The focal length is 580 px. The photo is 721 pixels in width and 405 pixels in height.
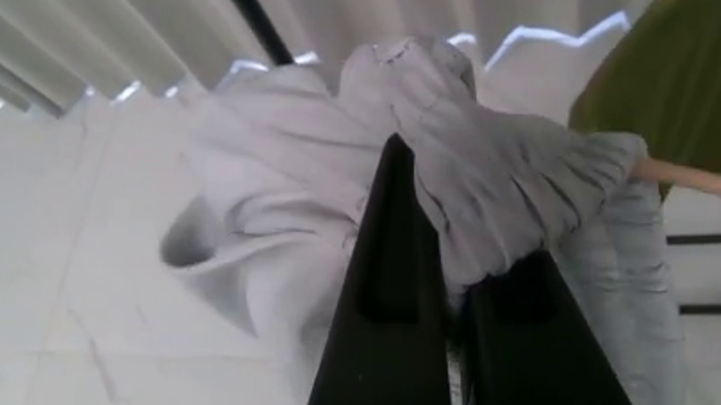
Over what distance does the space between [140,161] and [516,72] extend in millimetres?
1076

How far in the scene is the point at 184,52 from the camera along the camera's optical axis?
154.5cm

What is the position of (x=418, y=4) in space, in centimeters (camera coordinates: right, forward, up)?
(14.2, 137.8, 48.8)

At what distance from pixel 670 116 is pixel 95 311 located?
4.696 feet

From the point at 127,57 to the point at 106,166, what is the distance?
323mm

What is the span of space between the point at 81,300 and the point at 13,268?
0.861ft

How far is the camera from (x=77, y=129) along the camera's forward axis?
5.848ft

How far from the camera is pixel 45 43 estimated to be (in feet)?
5.15

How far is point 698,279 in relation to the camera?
44.52 inches

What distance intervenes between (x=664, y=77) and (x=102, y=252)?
149.2 cm

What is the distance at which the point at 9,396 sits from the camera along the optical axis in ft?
4.73

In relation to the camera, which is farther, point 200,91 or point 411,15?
point 200,91

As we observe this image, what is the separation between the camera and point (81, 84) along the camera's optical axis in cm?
176.8

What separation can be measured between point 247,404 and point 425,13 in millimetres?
1006

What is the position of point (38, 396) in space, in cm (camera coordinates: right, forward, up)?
(-76.6, 142.7, -46.1)

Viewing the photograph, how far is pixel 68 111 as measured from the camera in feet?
5.97

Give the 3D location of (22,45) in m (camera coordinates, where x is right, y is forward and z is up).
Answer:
(-0.939, 1.591, 0.438)

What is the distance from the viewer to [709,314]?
1105mm

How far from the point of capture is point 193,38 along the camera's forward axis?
5.035 feet
